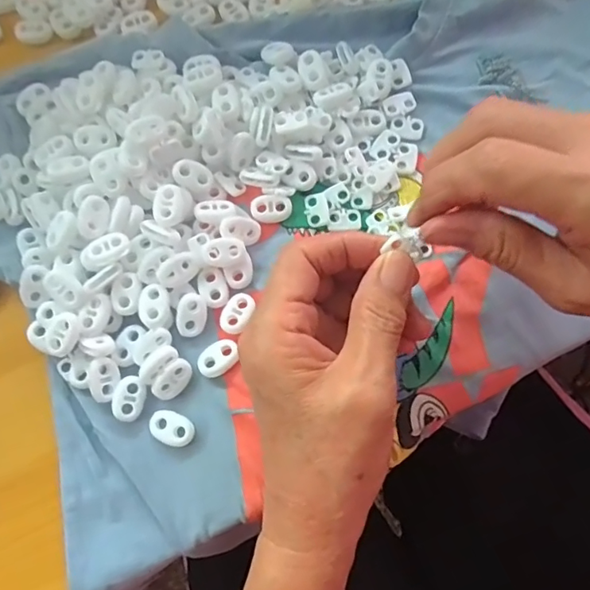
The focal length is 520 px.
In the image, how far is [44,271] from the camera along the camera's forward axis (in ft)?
0.89

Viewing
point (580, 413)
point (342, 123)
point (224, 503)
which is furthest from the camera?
point (580, 413)

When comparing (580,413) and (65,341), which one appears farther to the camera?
(580,413)

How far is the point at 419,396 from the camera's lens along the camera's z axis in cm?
26.3

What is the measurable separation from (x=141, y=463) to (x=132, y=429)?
17mm

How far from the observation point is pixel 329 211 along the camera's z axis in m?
0.29

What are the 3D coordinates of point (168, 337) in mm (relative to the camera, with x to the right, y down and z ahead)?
(-65, 22, 272)

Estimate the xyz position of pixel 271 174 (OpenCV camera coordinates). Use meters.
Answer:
(-0.013, -0.066, 0.288)

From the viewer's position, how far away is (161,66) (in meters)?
0.30

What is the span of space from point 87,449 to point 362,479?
0.14m

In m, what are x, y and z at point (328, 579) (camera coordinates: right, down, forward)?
(0.013, 0.113, 0.208)

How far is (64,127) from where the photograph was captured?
288 mm

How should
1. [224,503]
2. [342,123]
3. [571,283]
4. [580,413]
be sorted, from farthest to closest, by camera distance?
[580,413] > [342,123] > [224,503] > [571,283]

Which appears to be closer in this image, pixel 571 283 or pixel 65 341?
pixel 571 283

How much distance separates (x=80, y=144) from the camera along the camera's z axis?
287mm

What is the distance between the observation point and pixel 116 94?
29.0cm

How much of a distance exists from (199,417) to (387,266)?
12.4 cm

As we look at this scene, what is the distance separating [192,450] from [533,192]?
7.65 inches

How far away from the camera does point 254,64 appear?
0.30 meters

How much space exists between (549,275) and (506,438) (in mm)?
221

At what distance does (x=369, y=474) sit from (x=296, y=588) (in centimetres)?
5.5

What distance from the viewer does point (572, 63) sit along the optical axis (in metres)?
0.31

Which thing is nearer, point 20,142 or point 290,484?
point 290,484
